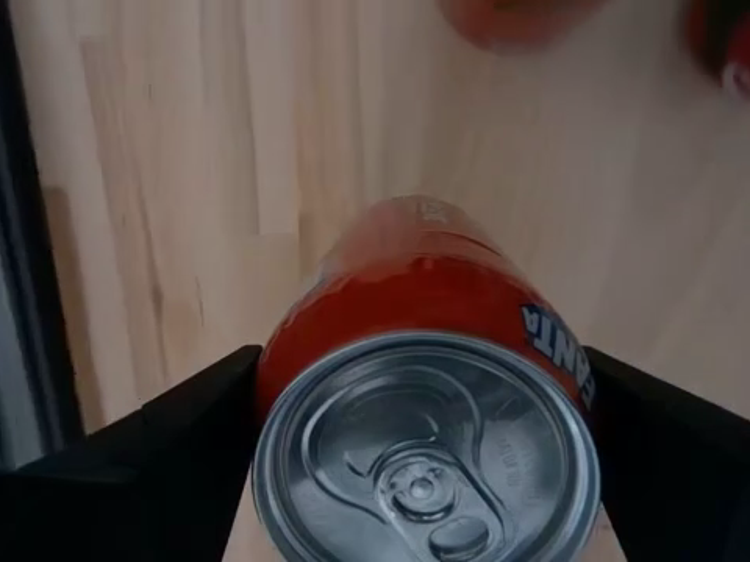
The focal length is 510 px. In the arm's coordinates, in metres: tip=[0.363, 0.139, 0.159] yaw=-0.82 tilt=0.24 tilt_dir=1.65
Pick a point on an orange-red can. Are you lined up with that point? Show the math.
Orange-red can: pixel (413, 314)
Where the gripper would land: (416, 373)
Error right in the picture ~ 0.001 m
Error up in the picture ~ 0.021 m
Picture right, in the arm's axes = (cos(yaw), sin(yaw)) = (cos(-0.82), sin(-0.82)) = (0.682, -0.731)
Picture up, in the arm's axes = (-sin(yaw), cos(yaw)) = (0.731, 0.682)
Move = error right * picture right + error up * picture up = 0.001 * (0.682, -0.731) + 0.021 * (0.731, 0.682) = (0.016, 0.014) m
New position = tip + move = (0.363, 0.139) + (0.016, 0.014) = (0.379, 0.153) m
Distance to move = sqrt(0.016**2 + 0.014**2) = 0.021 m
Lined up (within 0.02 m)? 0.021 >= 0.02, so no
